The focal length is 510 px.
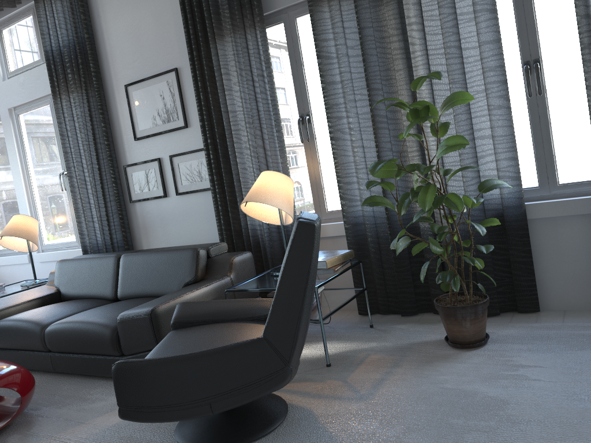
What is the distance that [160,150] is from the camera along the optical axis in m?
4.14

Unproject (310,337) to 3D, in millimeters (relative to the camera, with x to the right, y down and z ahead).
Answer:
(88, 814, 3042)

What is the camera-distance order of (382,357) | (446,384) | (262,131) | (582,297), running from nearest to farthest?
(446,384) → (382,357) → (582,297) → (262,131)

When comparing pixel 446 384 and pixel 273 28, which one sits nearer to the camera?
pixel 446 384

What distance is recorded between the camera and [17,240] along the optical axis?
14.5ft

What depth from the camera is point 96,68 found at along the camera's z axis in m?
4.30

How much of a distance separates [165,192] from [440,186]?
245 centimetres

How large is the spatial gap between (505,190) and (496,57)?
2.36ft

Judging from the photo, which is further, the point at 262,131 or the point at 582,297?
the point at 262,131

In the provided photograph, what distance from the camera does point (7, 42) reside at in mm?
5058

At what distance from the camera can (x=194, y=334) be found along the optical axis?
222 centimetres

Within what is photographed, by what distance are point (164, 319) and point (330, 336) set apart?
3.20 ft

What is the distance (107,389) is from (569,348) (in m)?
2.30

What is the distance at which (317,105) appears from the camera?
3.45 m

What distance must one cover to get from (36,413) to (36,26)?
366 cm

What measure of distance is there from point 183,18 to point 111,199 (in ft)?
5.49

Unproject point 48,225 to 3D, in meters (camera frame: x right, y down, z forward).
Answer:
(-2.47, 0.25, 5.12)

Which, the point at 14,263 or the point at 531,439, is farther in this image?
the point at 14,263

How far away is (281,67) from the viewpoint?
3553 mm

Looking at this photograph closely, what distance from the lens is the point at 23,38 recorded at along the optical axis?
492 cm

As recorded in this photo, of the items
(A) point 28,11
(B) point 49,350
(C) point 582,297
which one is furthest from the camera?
(A) point 28,11

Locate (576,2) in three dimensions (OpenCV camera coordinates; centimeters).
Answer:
(137, -97, 249)

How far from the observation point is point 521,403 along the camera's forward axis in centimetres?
188
